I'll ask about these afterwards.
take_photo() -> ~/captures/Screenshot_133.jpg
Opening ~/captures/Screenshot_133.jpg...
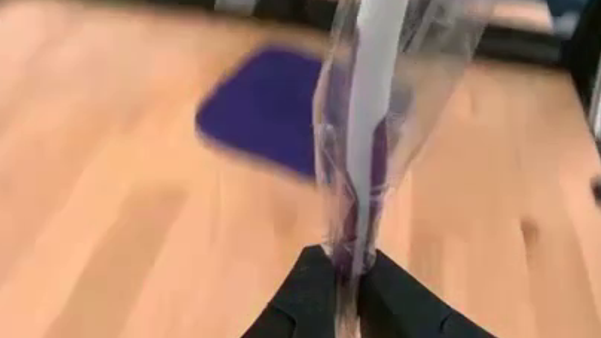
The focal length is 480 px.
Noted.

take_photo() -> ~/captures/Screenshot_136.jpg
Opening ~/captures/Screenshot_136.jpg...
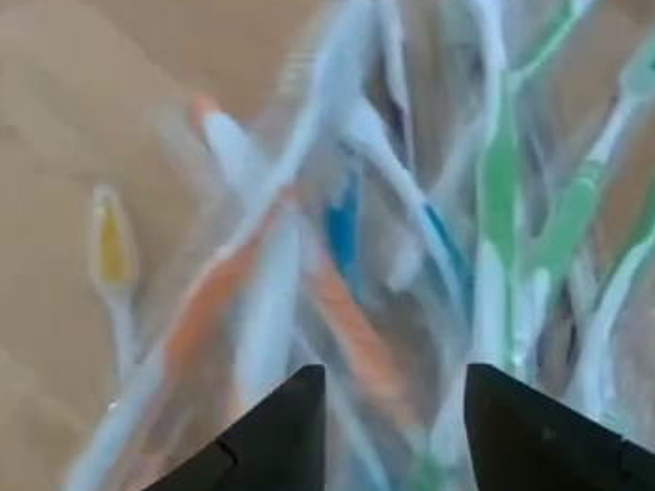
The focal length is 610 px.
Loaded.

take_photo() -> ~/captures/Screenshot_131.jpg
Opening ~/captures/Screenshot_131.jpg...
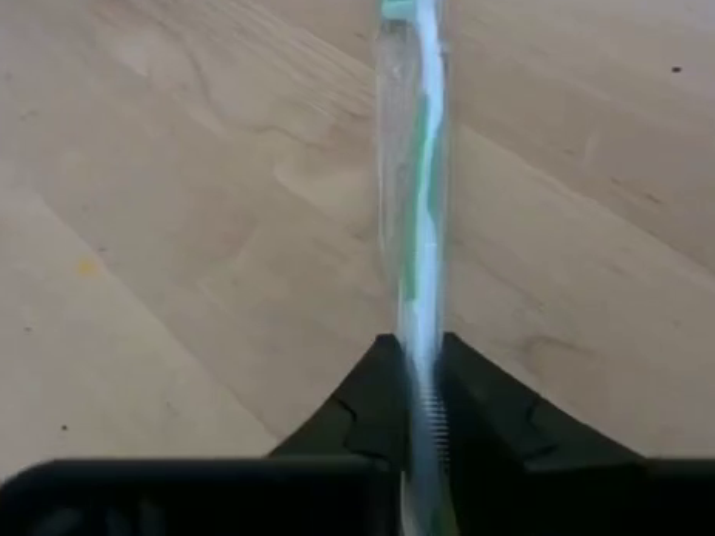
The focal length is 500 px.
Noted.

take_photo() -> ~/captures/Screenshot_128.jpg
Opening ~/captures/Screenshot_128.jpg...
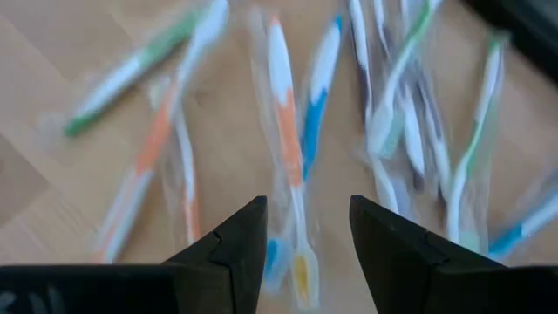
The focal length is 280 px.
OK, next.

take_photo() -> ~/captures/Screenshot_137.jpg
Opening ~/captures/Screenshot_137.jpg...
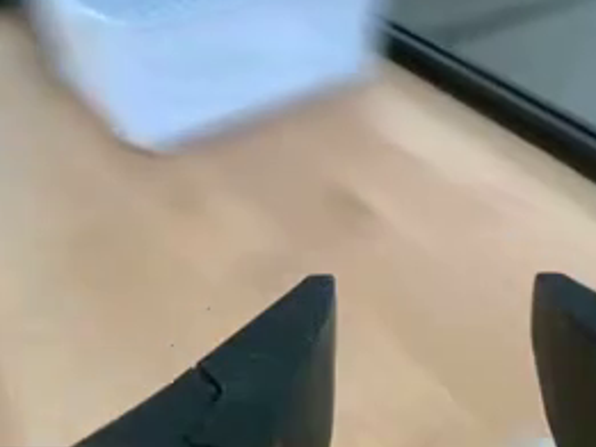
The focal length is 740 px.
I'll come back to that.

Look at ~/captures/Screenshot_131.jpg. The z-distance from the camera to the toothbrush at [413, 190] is 0.12 m.
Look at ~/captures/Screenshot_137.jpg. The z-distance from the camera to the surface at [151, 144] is 0.42 m.
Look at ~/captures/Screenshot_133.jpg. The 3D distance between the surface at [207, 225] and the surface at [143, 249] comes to 0.05 m.
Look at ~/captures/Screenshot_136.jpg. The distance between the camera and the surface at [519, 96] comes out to 0.19 m.
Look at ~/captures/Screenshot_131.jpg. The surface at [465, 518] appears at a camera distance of 0.08 m.
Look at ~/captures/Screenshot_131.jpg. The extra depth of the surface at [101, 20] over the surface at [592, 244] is 0.05 m.
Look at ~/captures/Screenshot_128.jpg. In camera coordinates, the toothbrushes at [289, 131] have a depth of 0.18 m.
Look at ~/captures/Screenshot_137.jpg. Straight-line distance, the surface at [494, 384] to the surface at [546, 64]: 2.24 m.
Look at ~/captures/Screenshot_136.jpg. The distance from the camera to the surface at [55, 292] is 0.17 m.
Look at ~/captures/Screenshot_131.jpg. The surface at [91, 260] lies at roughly 0.13 m from the camera.
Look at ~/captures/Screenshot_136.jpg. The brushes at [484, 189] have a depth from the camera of 0.18 m.
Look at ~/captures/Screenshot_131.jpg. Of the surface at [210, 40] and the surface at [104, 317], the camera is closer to the surface at [104, 317].
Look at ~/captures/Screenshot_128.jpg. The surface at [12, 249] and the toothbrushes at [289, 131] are 0.17 m apart.
